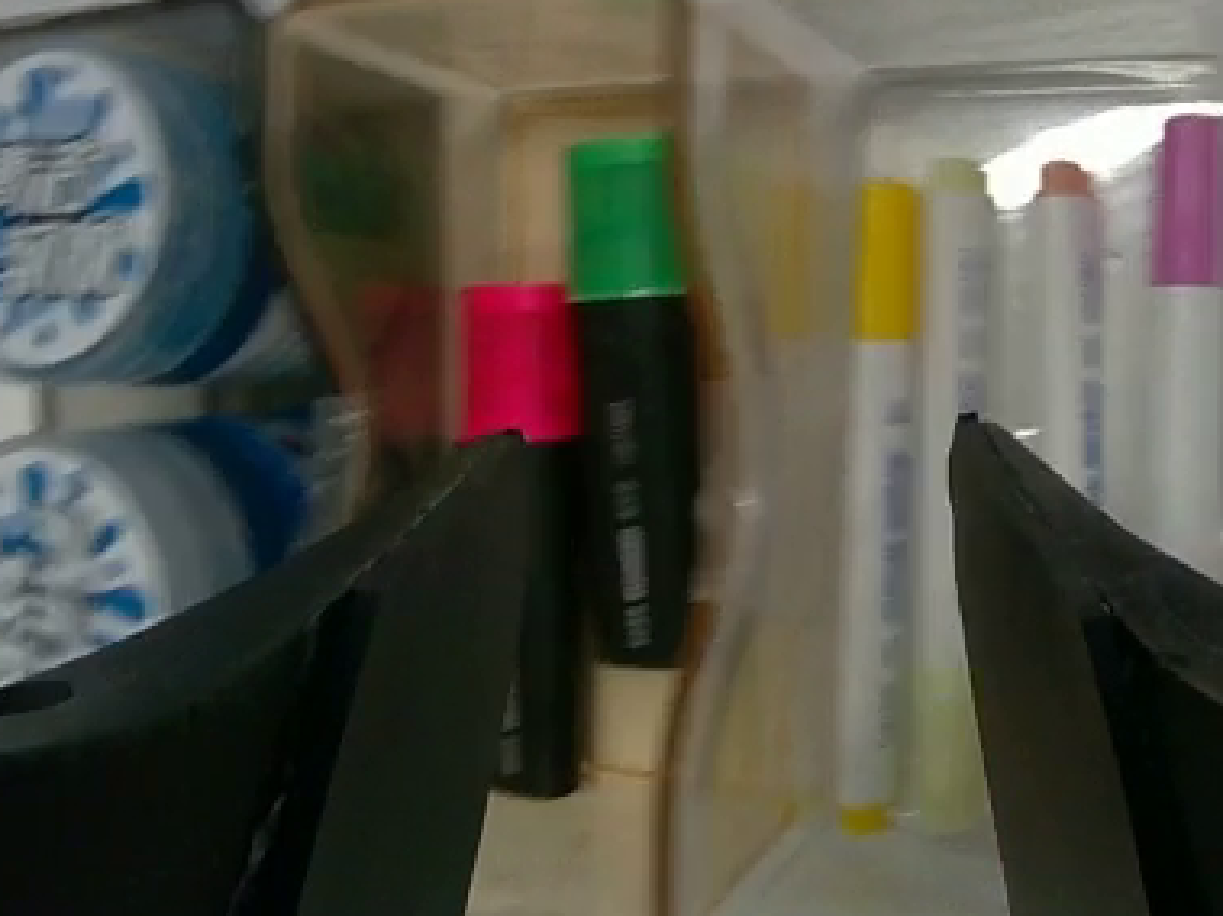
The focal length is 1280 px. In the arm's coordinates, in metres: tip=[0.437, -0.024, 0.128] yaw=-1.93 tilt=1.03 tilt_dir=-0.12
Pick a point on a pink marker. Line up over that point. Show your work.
Pink marker: pixel (1182, 507)
Spot straight below the gripper: (956, 444)
Error right in the picture ≈ 0.041 m
Error up in the picture ≈ -0.011 m
Picture right, in the arm's axes = (cos(yaw), sin(yaw)) = (cos(-1.93), sin(-1.93)) = (-0.352, -0.936)
Picture up, in the arm's axes = (-sin(yaw), cos(yaw)) = (0.936, -0.352)
Move = error right × picture right + error up × picture up = 0.041 × (-0.352, -0.936) + (-0.011) × (0.936, -0.352) = (-0.025, -0.035) m
Target = tip + move = (0.437, -0.024) + (-0.025, -0.035) = (0.412, -0.059) m
Distance to move = √((-0.025)² + (-0.035)²) = 0.043 m
Lined up to begin with (within 0.02 m)? 0.043 ≥ 0.02, so no
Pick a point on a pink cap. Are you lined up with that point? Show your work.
Pink cap: pixel (514, 327)
Spot straight below the gripper: (956, 444)
Error right in the picture ≈ -0.085 m
Error up in the picture ≈ 0.024 m
Picture right, in the arm's axes = (cos(yaw), sin(yaw)) = (cos(-1.93), sin(-1.93)) = (-0.352, -0.936)
Picture up, in the arm's axes = (-sin(yaw), cos(yaw)) = (0.936, -0.352)
Move = error right × picture right + error up × picture up = -0.085 × (-0.352, -0.936) + 0.024 × (0.936, -0.352) = (0.052, 0.071) m
Target = tip + move = (0.437, -0.024) + (0.052, 0.071) = (0.489, 0.047) m
Distance to move = √(0.052² + 0.071²) = 0.088 m
Lined up (within 0.02 m)? 0.088 ≥ 0.02, so no
